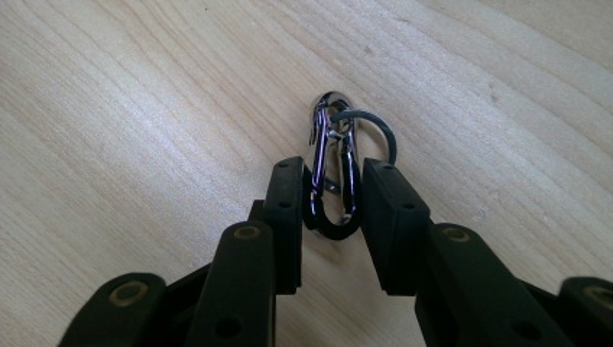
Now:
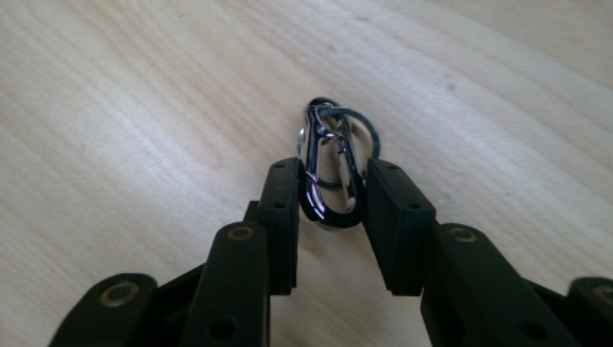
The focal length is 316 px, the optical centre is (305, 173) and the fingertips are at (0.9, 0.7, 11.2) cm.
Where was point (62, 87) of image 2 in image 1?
[80, 82]
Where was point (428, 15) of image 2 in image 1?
[476, 17]
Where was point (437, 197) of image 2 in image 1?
[470, 214]
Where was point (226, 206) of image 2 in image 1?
[245, 211]
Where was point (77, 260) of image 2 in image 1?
[95, 262]
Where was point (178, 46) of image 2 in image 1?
[203, 43]
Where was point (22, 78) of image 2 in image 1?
[38, 71]
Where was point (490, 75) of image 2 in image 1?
[538, 87]
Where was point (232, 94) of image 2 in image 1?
[259, 96]
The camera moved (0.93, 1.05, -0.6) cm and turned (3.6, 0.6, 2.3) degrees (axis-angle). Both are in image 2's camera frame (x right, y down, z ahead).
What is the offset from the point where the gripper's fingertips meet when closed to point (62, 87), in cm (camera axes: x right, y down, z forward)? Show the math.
Match in image 1: (80, 82)
Lens distortion: small
Corrected for the turn = (80, 82) rotated by (-3.6, -0.6, -2.3) degrees = (75, 112)
Parallax in y = 112 - 87 = 25 px
Pixels from centre = 112 - 173 = -61 px
Depth = (focal length · move down - pixels from centre · move ahead) / parallax = (316 · 1.05 - (-61) · (-0.6)) / 25 = (331.8 - 36.6) / 25 = 295.2 / 25 = 11.8 cm
Right of the camera = (x - centre x) · depth / focal length = (62 - 305) · 11.8 / 316 = -9.1 cm
Down from the camera = (y - centre y) · depth / focal length = (87 - 173) · 11.8 / 316 = -3.2 cm
Offset = (right, down, depth) - fingertips = (-9.1, -3.2, 11.8) - (0.9, 0.7, 11.2) = (-10.0, -3.9, 0.6) cm
Between the fingers? no
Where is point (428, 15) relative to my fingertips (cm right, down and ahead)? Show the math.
Match in image 1: (476, 17)
Lens distortion: small
Corrected for the turn = (476, 17) rotated by (-3.6, -0.6, -2.3) degrees = (461, 35)
Parallax in x = 461 - 428 = 33 px
Pixels from centre = 461 - 305 = 156 px
Depth = (focal length · move right - pixels from centre · move ahead) / parallax = (316 · 0.93 - 156 · (-0.6)) / 33 = (293.88 - (-93.6)) / 33 = 387.48 / 33 = 11.7 cm
Right of the camera = (x - centre x) · depth / focal length = (428 - 305) · 11.7 / 316 = 4.6 cm
Down from the camera = (y - centre y) · depth / focal length = (15 - 173) · 11.7 / 316 = -5.8 cm
Offset = (right, down, depth) - fingertips = (4.6, -5.8, 11.7) - (0.9, 0.7, 11.2) = (3.7, -6.5, 0.5) cm
Between the fingers? no
